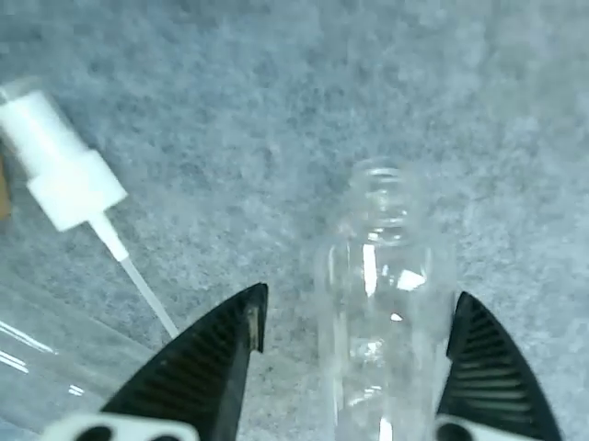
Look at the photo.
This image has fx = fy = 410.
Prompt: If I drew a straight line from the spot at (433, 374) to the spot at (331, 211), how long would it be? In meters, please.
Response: Approximately 0.076 m.

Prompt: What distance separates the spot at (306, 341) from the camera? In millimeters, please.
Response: Approximately 166 mm.

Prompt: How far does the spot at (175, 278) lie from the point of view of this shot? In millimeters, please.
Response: Approximately 156 mm.

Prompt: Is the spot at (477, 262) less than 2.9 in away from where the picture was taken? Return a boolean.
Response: False

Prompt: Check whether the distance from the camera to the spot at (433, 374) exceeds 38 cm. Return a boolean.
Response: False

